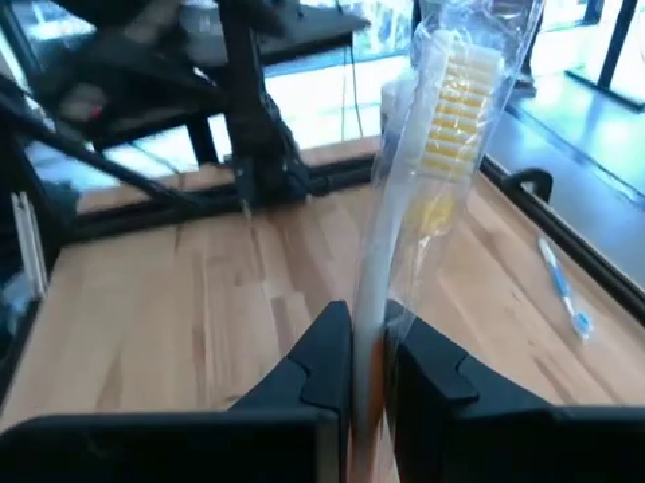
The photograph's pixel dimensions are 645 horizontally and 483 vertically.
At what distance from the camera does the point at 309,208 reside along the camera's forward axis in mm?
723

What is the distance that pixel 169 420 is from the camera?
3.5cm

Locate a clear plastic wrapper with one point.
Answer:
(438, 160)

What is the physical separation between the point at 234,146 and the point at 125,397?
40.2cm

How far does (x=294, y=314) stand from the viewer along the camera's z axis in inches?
21.68

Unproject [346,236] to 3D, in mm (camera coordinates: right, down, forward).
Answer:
(36, -7, 660)

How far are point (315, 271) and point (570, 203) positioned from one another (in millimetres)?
1914

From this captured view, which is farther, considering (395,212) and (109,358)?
(109,358)

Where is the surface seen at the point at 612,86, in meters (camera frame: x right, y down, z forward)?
(1.960, -1.051, 2.897)

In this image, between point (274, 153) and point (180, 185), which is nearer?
point (274, 153)

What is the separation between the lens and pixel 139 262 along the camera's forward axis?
65.7 cm

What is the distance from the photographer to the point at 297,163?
0.753 m

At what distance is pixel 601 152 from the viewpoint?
2.354 m

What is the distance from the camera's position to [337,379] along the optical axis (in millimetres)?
66

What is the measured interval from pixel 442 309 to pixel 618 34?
3.201 meters

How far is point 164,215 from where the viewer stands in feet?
2.356

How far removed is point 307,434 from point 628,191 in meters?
2.547

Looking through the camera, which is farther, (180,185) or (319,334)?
(180,185)
